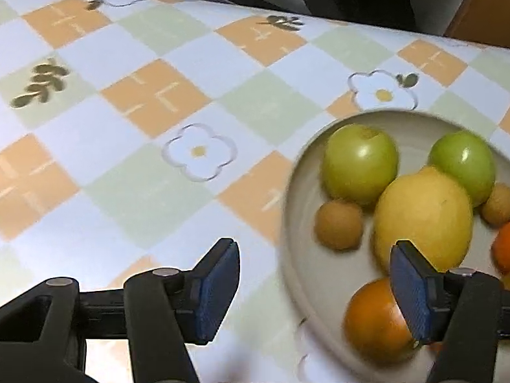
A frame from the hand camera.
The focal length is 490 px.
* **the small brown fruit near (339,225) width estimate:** 2.8 centimetres.
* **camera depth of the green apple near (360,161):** 27.2 centimetres.
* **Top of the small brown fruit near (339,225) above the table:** 2.7 centimetres.
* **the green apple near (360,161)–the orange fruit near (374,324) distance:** 9.3 centimetres.
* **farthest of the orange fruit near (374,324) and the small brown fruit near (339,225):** The small brown fruit.
